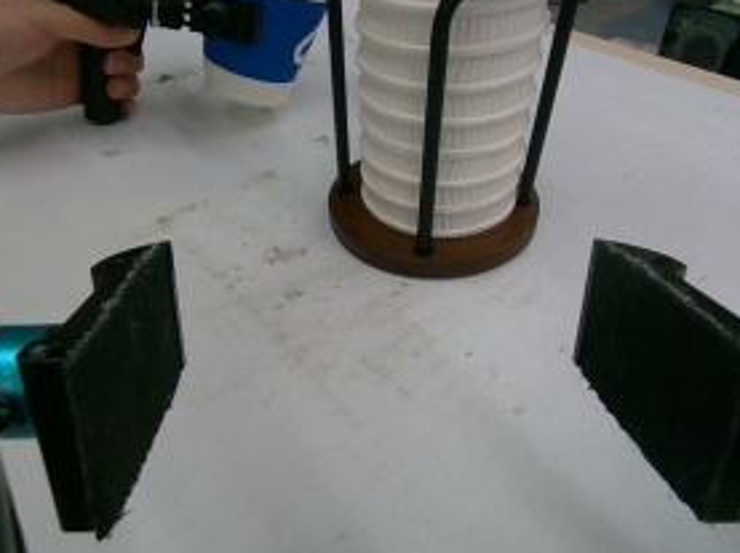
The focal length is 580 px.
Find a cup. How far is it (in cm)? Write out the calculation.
Location: (249, 70)
Opposite edges: (204, 48), (308, 48)
Size in the image = 308 - 204 = 104 px
Physical size ≈ 6.3 cm
Distance from the camera = focal length × physical size / size in the image = 580 × 6.3 / 104 = 35.1 cm
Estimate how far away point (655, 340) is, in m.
0.088
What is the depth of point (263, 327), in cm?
25.3
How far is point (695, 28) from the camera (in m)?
1.335
